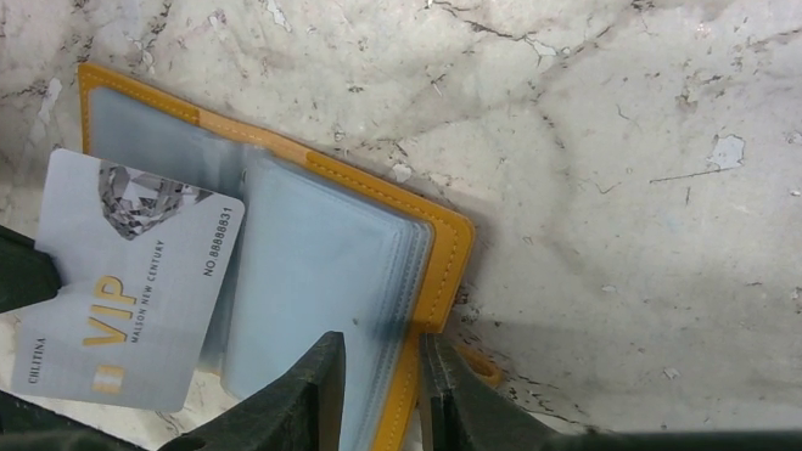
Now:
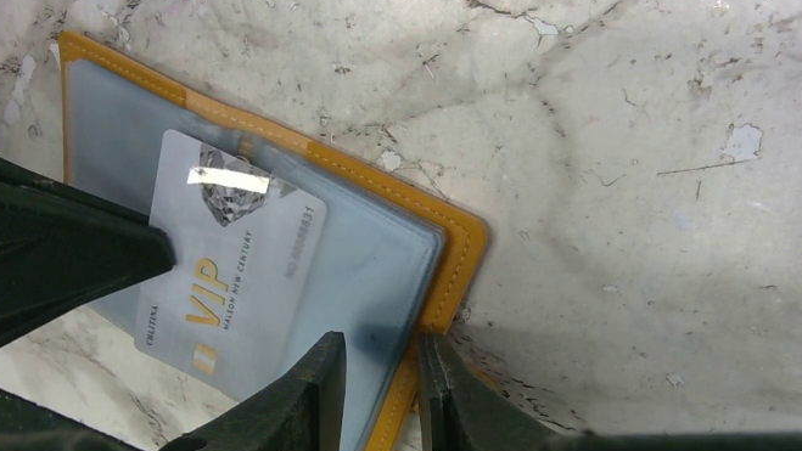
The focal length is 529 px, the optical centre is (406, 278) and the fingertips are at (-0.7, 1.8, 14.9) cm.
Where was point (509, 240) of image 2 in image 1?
[514, 244]
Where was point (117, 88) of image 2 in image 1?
[133, 110]
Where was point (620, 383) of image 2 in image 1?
[620, 378]
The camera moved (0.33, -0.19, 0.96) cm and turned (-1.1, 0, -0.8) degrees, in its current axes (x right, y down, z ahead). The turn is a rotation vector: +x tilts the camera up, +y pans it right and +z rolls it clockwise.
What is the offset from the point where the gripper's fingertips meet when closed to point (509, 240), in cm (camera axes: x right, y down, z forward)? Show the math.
Match in image 1: (514, 244)
Lens distortion: small
With the camera's turn undone = (514, 244) rotated by (1.1, 0, 0.8) degrees = (515, 235)
Parallax in x = 515 - 509 = 6 px, too small to triangulate
Estimated depth ~ 13.8 cm
Right of the camera = (x - centre x) * depth / focal length = (509 - 406) * 13.8 / 529 = 2.7 cm
Down from the camera = (y - centre y) * depth / focal length = (240 - 278) * 13.8 / 529 = -1.0 cm
Offset = (right, down, depth) - fingertips = (2.7, -1.0, 13.8) - (-0.7, 1.8, 14.9) = (3.4, -2.8, -1.1) cm
Would the fingertips close on that exact spot? no
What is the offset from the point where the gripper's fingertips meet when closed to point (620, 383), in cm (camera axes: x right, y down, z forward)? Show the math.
Match in image 1: (620, 378)
Lens distortion: small
With the camera's turn undone = (620, 378) rotated by (1.1, 0, 0.8) degrees = (618, 370)
Parallax in y = 370 - 383 = -13 px
Pixels from centre = 370 - 278 = 92 px
Depth = (focal length * move down - pixels from centre * move ahead) / parallax = (529 * (-0.19) - 92 * 0.96) / (-13) = (-100.51 - 88.32) / (-13) = -188.83 / (-13) = 14.5 cm
Right of the camera = (x - centre x) * depth / focal length = (620 - 406) * 14.5 / 529 = 5.9 cm
Down from the camera = (y - centre y) * depth / focal length = (383 - 278) * 14.5 / 529 = 2.9 cm
Offset = (right, down, depth) - fingertips = (5.9, 2.9, 14.5) - (-0.7, 1.8, 14.9) = (6.6, 1.1, -0.4) cm
Would the fingertips close on that exact spot? no
